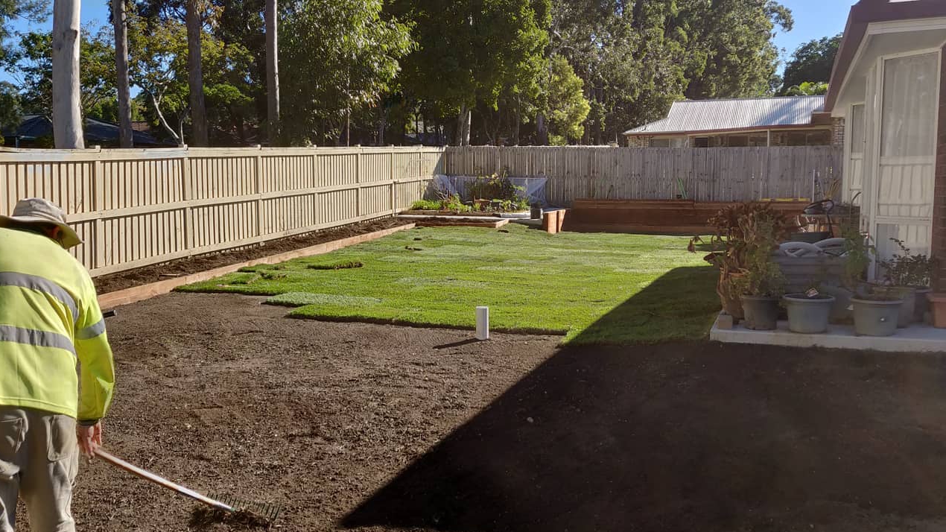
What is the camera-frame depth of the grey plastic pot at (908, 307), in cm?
843.0
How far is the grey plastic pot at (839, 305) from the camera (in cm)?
878.1
